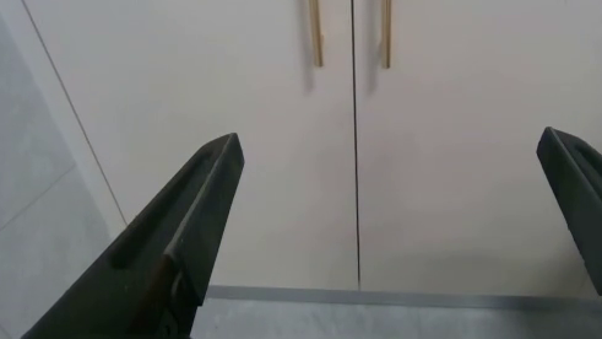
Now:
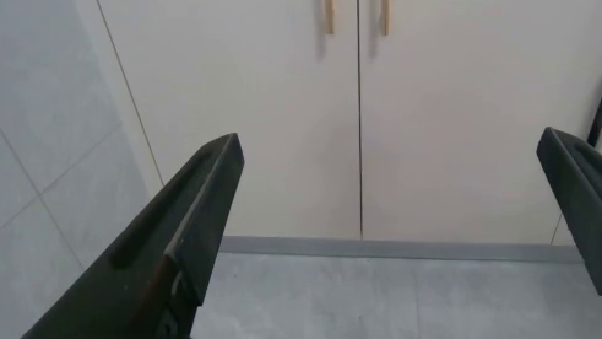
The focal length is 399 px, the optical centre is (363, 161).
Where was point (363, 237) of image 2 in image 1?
[361, 288]
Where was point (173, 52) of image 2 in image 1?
[130, 84]
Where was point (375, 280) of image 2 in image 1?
[375, 332]
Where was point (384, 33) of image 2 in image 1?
[385, 66]
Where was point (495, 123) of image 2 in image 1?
[518, 166]
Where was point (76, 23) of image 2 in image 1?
[8, 51]
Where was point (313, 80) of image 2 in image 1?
[299, 117]
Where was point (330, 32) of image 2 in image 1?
[319, 64]
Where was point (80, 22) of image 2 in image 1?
[13, 49]
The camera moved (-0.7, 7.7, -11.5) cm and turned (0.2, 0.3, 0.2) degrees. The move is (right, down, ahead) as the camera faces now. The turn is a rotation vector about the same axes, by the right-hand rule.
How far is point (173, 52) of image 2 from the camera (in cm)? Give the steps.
Same point in image 1: (130, 84)
Lens distortion: small
Without the rotation = (130, 84) rotated by (-0.2, -0.3, -0.2) degrees = (127, 86)
Disparity in x = 127 - 173 = -46 px
Pixels from centre = 127 - 363 = -236 px
Depth = (focal length · move right - pixels from centre · move ahead) / disparity = (399 · (-0.7) - (-236) · (-11.5)) / (-46) = (-279.3 - 2714) / (-46) = -2993.3 / (-46) = 65.1 cm
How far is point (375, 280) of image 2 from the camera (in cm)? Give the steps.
Same point in image 1: (375, 332)
Lens distortion: small
Without the rotation = (375, 332) rotated by (-0.2, -0.3, -0.2) degrees = (374, 334)
Disparity in y = 334 - 280 = 54 px
Pixels from centre = 334 - 161 = 173 px
Depth = (focal length · move down - pixels from centre · move ahead) / disparity = (399 · 7.7 - 173 · (-11.5)) / 54 = (3072.3 - (-1989.5)) / 54 = 5061.8 / 54 = 93.7 cm
